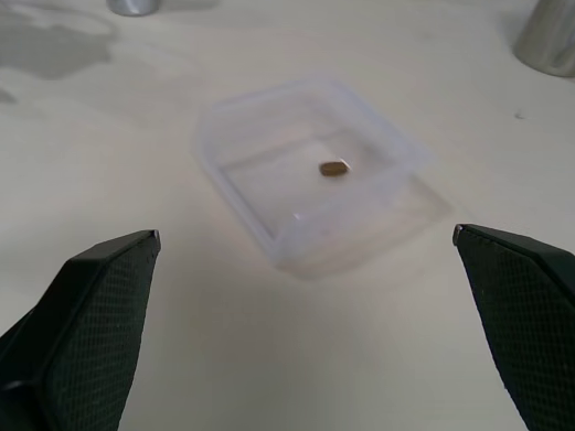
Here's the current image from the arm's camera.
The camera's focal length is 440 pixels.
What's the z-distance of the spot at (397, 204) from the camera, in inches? 12.0 in
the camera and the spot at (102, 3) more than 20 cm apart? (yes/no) Yes
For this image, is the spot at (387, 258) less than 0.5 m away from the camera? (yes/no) Yes
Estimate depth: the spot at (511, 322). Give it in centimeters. 8.2 cm
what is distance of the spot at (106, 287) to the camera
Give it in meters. 0.073 m
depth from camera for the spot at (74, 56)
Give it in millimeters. 377 mm
